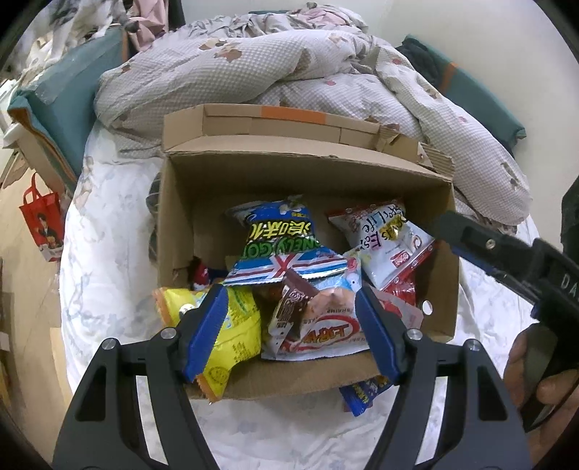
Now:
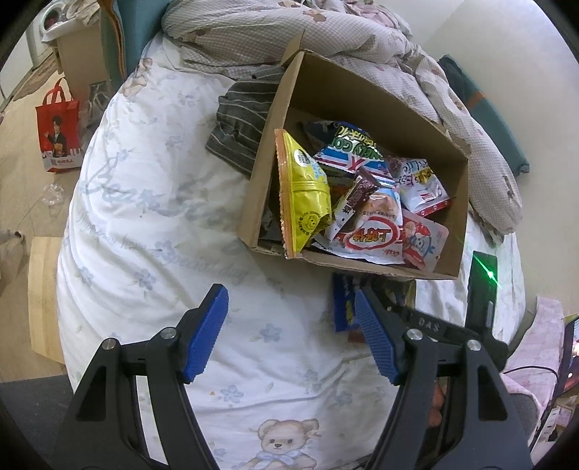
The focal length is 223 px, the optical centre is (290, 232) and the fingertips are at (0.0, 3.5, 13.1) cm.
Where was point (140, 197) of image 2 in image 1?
[108, 322]
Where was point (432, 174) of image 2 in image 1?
[404, 223]
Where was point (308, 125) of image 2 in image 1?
[229, 217]
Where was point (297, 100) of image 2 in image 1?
[206, 191]
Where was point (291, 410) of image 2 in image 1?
out of view
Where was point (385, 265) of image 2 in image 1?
[355, 354]
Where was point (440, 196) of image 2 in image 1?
[420, 246]
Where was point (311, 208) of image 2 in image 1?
[215, 364]
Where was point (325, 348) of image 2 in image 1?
[307, 426]
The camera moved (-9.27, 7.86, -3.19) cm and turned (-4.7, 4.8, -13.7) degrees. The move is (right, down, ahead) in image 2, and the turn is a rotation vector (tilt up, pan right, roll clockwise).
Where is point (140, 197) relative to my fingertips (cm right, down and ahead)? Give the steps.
In image 1: (108, 322)
Lens distortion: too large to triangulate
Depth: about 21.0 cm
Right of the camera: about -17.0 cm
Down from the camera: about -3.9 cm
Offset = (right, down, depth) - fingertips = (-17.0, -3.9, 21.0) - (0.0, 3.5, 13.1) = (-17.0, -7.4, 7.9) cm
Between the fingers? no
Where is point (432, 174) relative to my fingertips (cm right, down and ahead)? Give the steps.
In image 1: (404, 223)
Lens distortion: too large to triangulate
Depth: about 25.8 cm
Right of the camera: about 19.6 cm
Down from the camera: about -8.0 cm
Offset = (right, down, depth) - fingertips = (19.6, -8.0, 25.8) - (0.0, 3.5, 13.1) = (19.6, -11.5, 12.7) cm
Between the fingers? no
